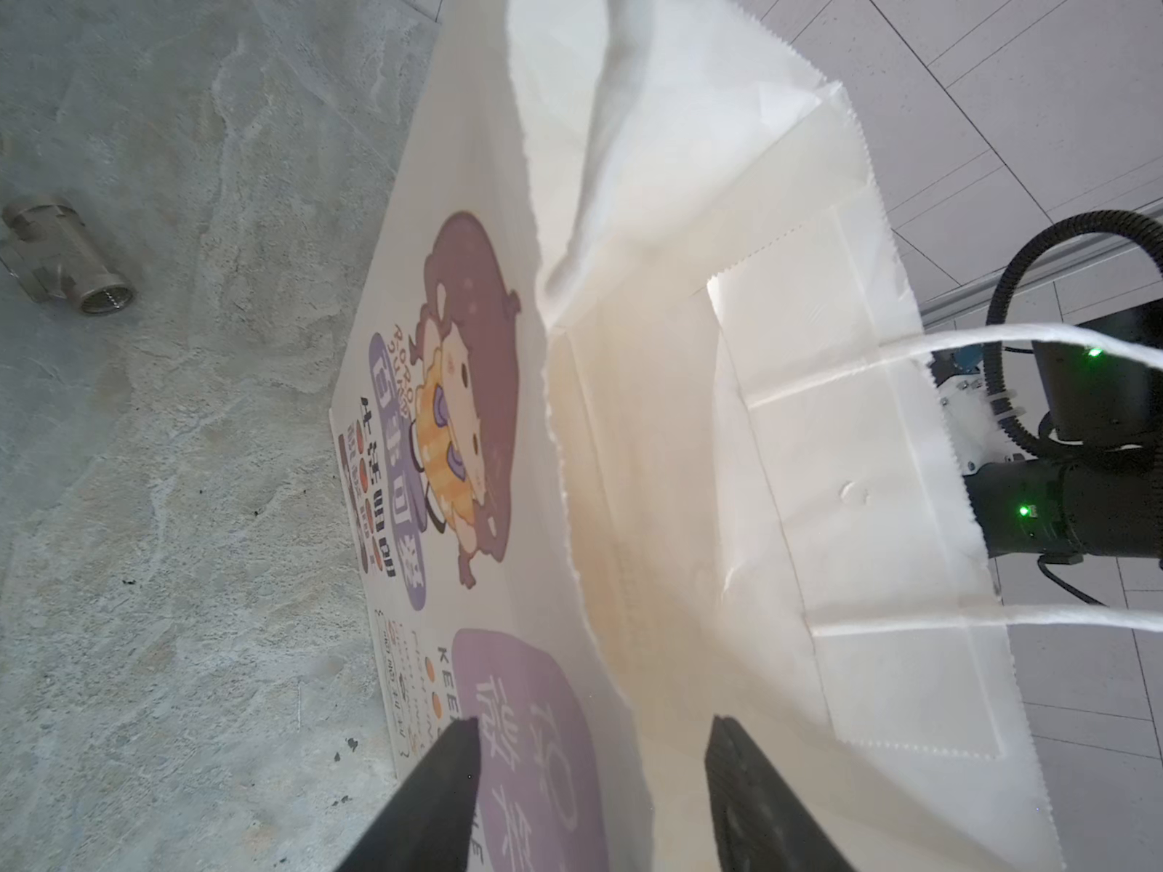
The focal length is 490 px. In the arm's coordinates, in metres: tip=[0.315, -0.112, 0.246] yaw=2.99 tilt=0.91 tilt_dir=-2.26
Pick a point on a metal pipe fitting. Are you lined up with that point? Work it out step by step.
Metal pipe fitting: at (49, 252)
Spot straight below the gripper: (429, 680)
Error right in the picture ≈ -0.161 m
Error up in the picture ≈ 0.175 m
Picture right, in the arm's axes = (cos(yaw), sin(yaw)) = (cos(2.99), sin(2.99)) = (-0.989, 0.151)
Picture up, in the arm's axes = (-sin(yaw), cos(yaw)) = (-0.151, -0.989)
Move = error right × picture right + error up × picture up = -0.161 × (-0.989, 0.151) + 0.175 × (-0.151, -0.989) = (0.133, -0.197) m
New position = tip + move = (0.315, -0.112) + (0.133, -0.197) = (0.448, -0.309) m
Length of the move = √(0.133² + (-0.197)²) = 0.238 m
Lined up (within 0.02 m)? 0.238 ≥ 0.02, so no
